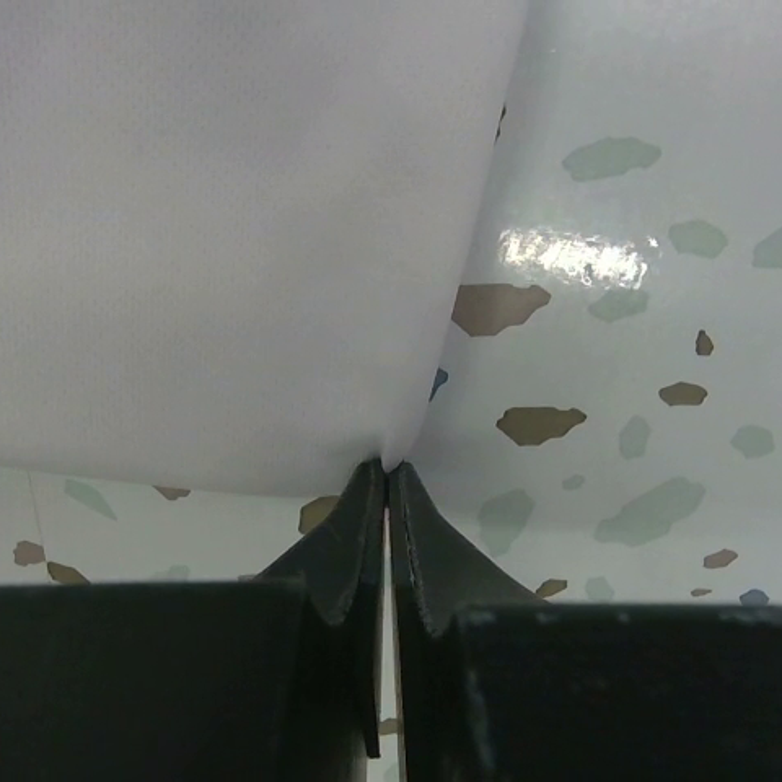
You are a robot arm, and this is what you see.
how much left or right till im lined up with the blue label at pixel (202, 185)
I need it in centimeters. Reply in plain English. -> I don't see a blue label.
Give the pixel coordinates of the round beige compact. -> I can't see the round beige compact here.
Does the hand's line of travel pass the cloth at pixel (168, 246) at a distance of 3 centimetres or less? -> No
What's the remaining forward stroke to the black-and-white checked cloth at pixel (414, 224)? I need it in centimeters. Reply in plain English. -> I can't spot any black-and-white checked cloth.
